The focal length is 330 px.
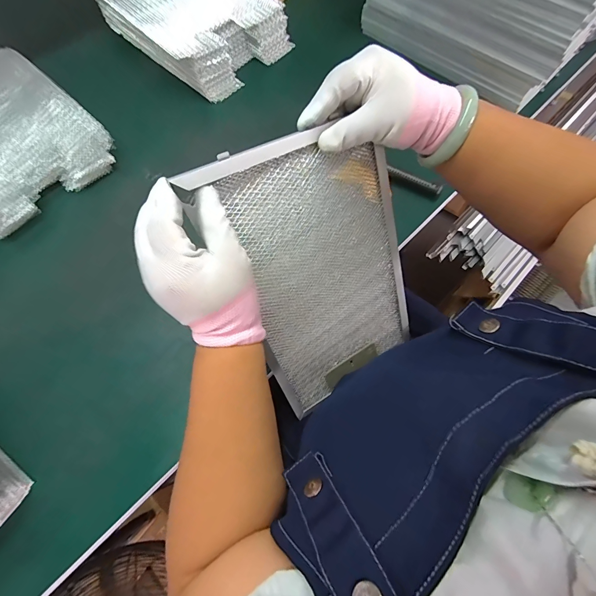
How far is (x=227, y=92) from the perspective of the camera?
58.9cm

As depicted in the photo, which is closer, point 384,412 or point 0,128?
point 384,412

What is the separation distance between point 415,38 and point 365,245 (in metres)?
0.456

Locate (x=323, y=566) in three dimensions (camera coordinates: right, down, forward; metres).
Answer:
(0.013, 0.141, 0.172)

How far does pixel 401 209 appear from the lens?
523mm

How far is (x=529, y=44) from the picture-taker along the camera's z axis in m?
0.473

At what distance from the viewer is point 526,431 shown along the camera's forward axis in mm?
167

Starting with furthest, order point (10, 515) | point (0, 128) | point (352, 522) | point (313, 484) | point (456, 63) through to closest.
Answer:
point (456, 63) → point (0, 128) → point (10, 515) → point (313, 484) → point (352, 522)

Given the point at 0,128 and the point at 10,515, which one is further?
the point at 0,128

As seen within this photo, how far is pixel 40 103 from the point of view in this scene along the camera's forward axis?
0.503m

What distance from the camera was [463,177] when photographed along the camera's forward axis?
31.9 centimetres

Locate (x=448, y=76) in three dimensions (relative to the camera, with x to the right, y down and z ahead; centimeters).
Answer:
(26.9, -39.7, 58.6)

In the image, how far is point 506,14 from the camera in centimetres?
46.9

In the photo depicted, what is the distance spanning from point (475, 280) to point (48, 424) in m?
0.779

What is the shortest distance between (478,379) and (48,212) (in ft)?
2.020

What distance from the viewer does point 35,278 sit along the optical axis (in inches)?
19.12

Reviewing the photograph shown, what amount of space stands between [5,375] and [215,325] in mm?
376

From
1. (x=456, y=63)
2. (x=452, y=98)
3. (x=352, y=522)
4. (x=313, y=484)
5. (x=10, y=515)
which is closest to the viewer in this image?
(x=352, y=522)

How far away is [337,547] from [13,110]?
2.331 ft

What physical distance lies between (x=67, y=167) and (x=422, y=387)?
579 mm

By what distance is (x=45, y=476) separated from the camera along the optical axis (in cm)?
38.3

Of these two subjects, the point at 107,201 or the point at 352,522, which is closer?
the point at 352,522

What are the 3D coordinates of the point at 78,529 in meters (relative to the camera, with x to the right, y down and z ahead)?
(-0.244, 0.258, 0.364)
